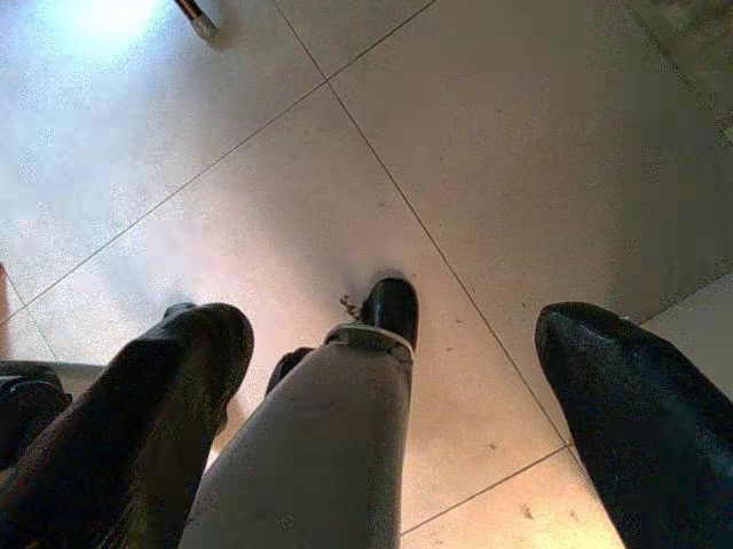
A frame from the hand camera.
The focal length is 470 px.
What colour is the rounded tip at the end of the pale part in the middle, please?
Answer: Black
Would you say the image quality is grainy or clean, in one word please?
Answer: Grainy
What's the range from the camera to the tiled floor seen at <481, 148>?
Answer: about 58.1cm
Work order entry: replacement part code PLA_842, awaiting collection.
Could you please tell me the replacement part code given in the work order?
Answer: The replacement part code is PLA_842.
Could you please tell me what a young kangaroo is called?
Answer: A young kangaroo is called a joey.
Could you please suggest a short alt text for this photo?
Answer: Dark gripper fingers and a pale arm-like part with a black tip extend over a tiled floor.
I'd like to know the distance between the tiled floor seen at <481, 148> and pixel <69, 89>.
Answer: about 58.8cm
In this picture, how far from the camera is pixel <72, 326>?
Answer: about 68.9cm
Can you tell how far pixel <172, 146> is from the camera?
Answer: about 64.3cm
